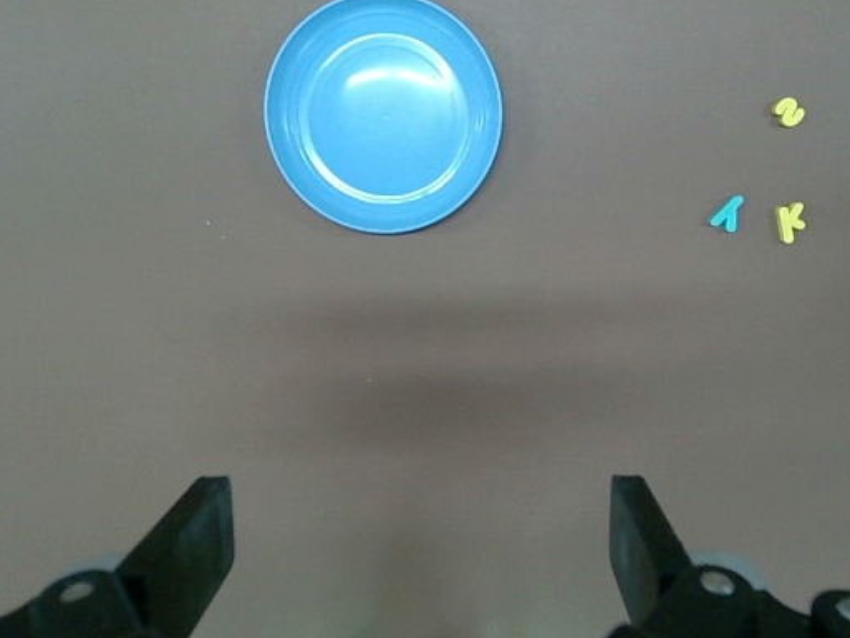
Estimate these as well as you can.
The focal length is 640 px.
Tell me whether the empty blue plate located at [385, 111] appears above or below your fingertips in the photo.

Above

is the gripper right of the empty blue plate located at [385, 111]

Yes

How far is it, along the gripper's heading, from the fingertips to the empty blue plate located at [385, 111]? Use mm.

397

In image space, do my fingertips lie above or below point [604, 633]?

Above

